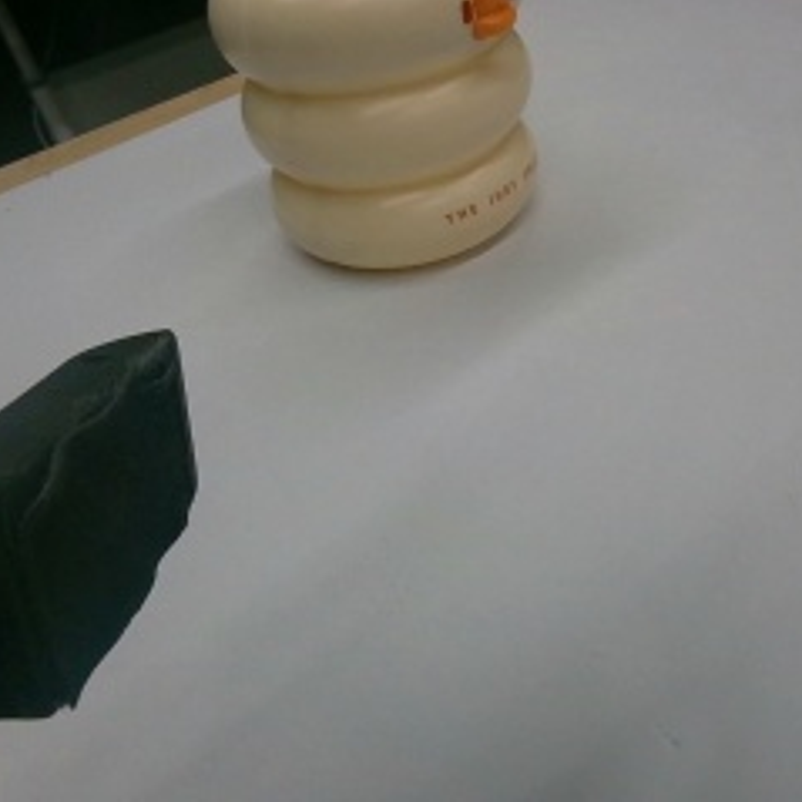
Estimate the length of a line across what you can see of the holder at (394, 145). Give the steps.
Actual span ≈ 9.7 cm
Edges: (249, 134), (528, 134)
Span in pixels = 528 − 249 = 279 px
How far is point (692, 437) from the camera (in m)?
0.191
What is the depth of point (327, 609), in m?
0.169
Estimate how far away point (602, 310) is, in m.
0.233
